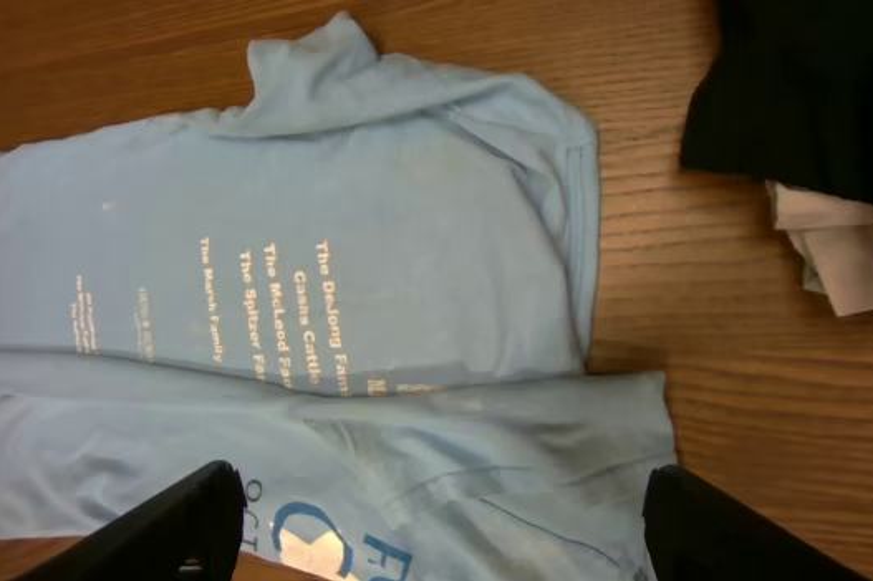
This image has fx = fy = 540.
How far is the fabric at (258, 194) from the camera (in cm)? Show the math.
Physical span ~ 21.6 cm
Edges: (258, 42), (258, 378)
Span in the image = 378 - 42 = 336 px
Depth = focal length * physical span / span in the image = 540 * 21.6 / 336 = 34.7 cm
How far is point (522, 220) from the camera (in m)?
0.307
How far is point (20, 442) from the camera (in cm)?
44.1
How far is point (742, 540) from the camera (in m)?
0.066
